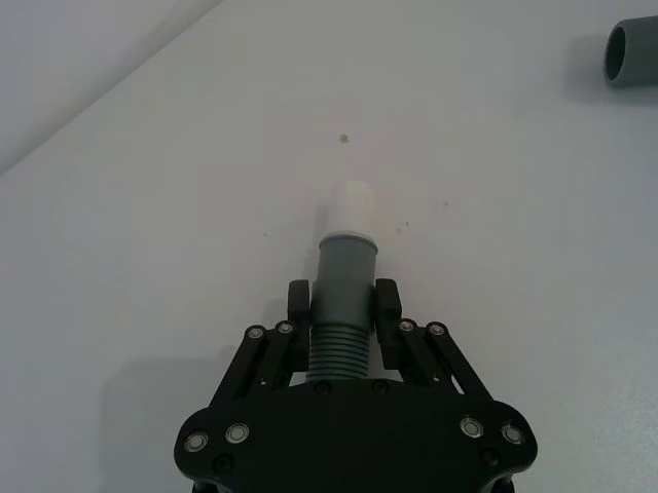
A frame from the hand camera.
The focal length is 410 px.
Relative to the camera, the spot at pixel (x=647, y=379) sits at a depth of 142 millimetres.
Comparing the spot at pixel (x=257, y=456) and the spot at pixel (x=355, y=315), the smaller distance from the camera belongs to the spot at pixel (x=257, y=456).
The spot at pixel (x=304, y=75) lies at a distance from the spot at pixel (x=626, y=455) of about 247 millimetres.
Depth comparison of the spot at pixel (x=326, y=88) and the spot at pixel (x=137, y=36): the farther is the spot at pixel (x=137, y=36).
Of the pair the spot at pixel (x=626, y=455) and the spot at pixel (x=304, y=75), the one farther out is the spot at pixel (x=304, y=75).
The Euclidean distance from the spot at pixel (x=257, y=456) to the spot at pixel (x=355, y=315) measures 73 millimetres.
